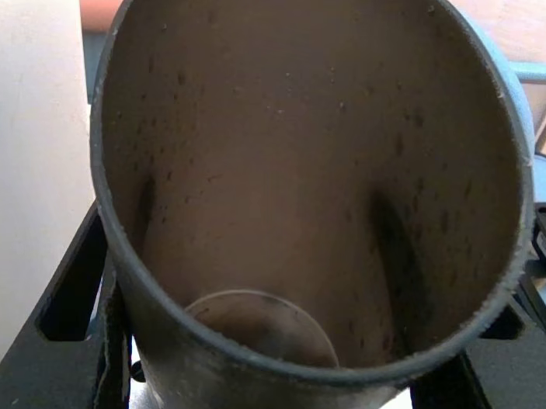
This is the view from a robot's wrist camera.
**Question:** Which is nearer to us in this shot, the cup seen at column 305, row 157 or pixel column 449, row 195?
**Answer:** pixel column 449, row 195

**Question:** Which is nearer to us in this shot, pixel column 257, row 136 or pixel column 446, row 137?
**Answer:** pixel column 446, row 137

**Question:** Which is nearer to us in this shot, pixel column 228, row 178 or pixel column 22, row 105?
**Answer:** pixel column 22, row 105

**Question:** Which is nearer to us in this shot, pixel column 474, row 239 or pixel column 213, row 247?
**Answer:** pixel column 474, row 239

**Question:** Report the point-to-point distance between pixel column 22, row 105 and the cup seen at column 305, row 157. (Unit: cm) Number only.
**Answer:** 7.5

